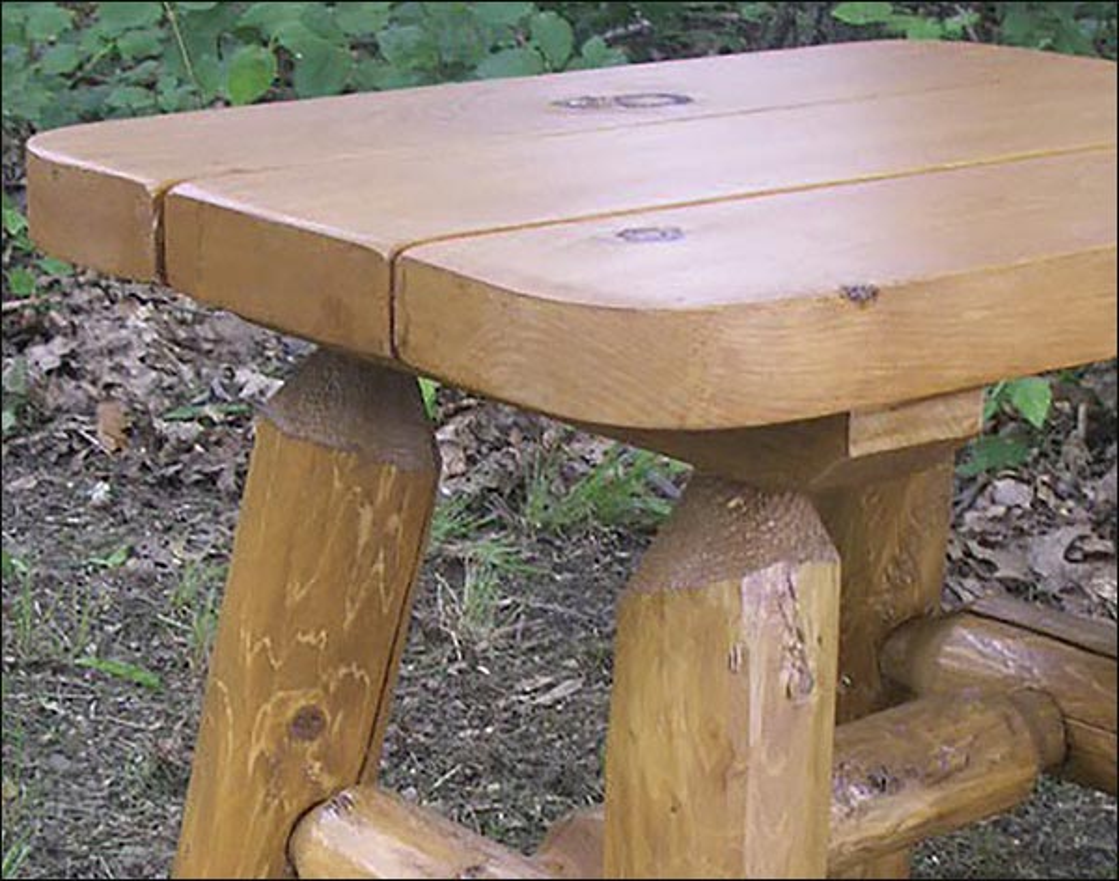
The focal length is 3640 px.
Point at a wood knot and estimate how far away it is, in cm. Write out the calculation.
Position in the image: (623, 101)
Endpoints: (552, 103), (692, 97)
Apparent span = √((692 − 552)² + (103 − 97)²) = 140 px
Real span ≈ 8.0 cm
Distance from the camera = focal length × real span ÷ apparent span = 3640 × 8.0 ÷ 140 = 208.0 cm
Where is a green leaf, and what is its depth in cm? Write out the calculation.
Position in the image: (122, 671)
Endpoints: (77, 659), (161, 684)
Apparent span = √((161 − 77)² + (684 − 659)²) = 88 px
Real span ≈ 6.1 cm
Distance from the camera = focal length × real span ÷ apparent span = 3640 × 6.1 ÷ 88 = 252.3 cm
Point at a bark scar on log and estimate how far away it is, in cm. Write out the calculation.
Position in the image: (793, 643)
Endpoints: (786, 568), (801, 700)
Apparent span = √((801 − 786)² + (700 − 568)²) = 133 px
Real span ≈ 6.4 cm
Distance from the camera = focal length × real span ÷ apparent span = 3640 × 6.4 ÷ 133 = 175.2 cm
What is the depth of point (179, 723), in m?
2.515
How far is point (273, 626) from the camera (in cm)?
199.3
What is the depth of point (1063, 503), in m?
2.924
